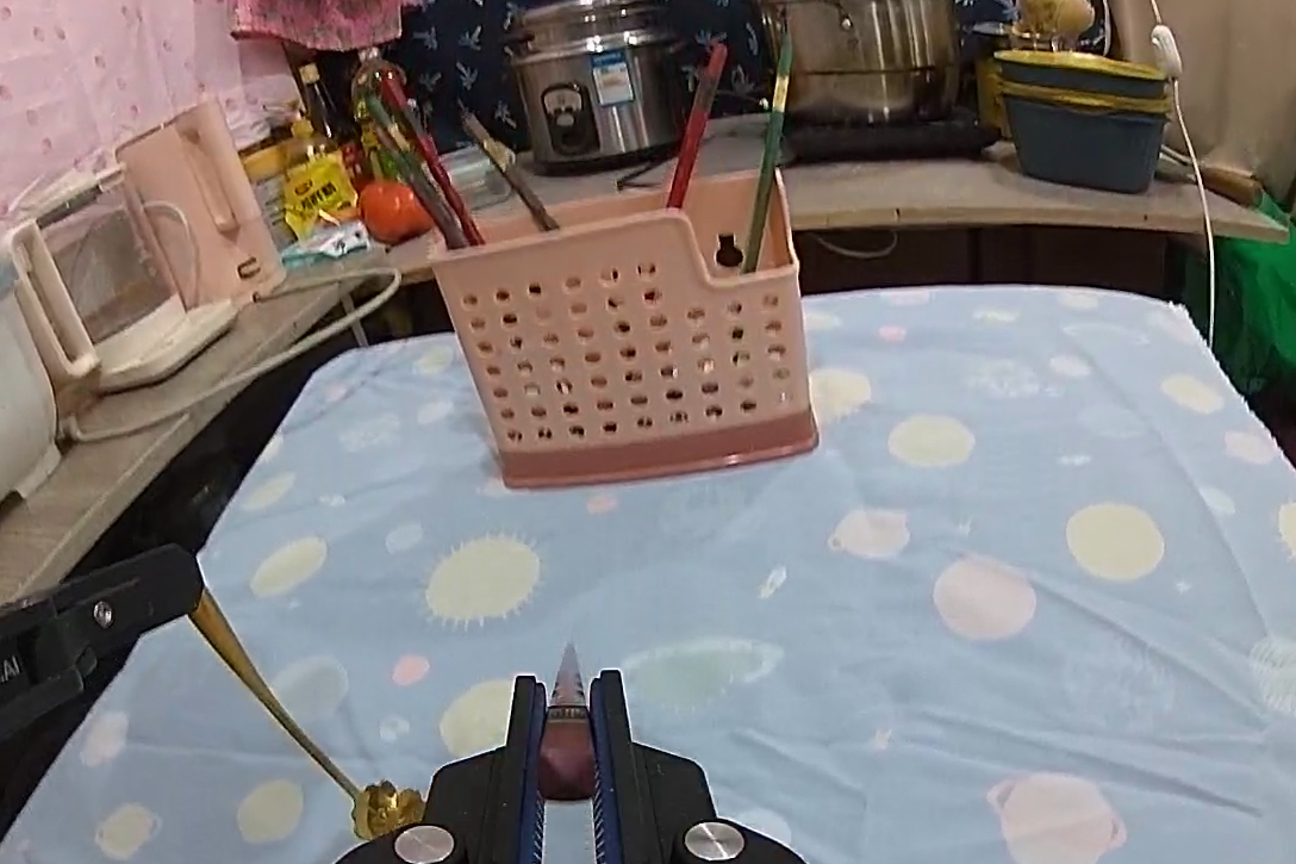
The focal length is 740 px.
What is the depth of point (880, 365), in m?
0.446
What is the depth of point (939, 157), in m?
0.760
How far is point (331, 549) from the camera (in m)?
0.435
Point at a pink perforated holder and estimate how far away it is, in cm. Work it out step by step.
Pixel: (636, 348)
Endpoints: (472, 379), (802, 313)
Size in the image = √((802 - 472)² + (379 - 313)²) = 337 px
Real size ≈ 18.1 cm
Depth = focal length × real size / size in the image = 740 × 18.1 / 337 = 39.7 cm
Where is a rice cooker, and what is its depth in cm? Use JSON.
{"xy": [594, 87], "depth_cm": 88.1}
